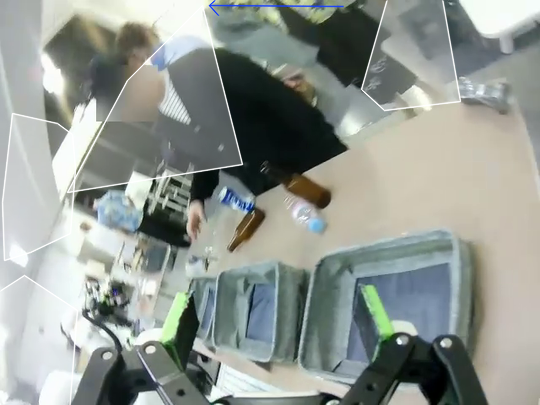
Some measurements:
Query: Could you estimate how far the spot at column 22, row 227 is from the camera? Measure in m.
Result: Approximately 3.19 m.
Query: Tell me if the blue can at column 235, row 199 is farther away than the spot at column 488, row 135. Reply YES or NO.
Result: YES.
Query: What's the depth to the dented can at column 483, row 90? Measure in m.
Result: Approximately 0.42 m.
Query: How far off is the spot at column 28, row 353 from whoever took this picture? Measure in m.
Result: Approximately 3.76 m.
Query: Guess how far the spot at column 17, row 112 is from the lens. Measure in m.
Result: Approximately 2.13 m.
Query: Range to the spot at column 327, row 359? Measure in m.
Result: Approximately 0.52 m.
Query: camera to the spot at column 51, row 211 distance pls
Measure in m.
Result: Approximately 4.41 m.
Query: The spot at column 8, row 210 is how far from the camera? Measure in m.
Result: Approximately 2.59 m.
